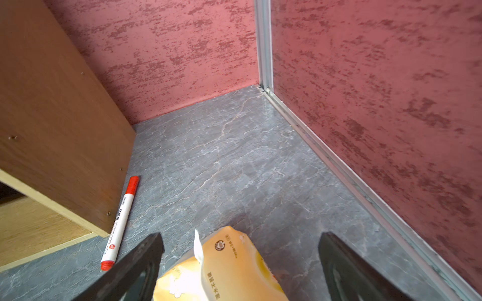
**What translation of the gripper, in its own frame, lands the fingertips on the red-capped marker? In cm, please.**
17.6 left, then 14.0 down, then 7.9 forward

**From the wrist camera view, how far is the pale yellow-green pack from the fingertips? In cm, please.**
10.0

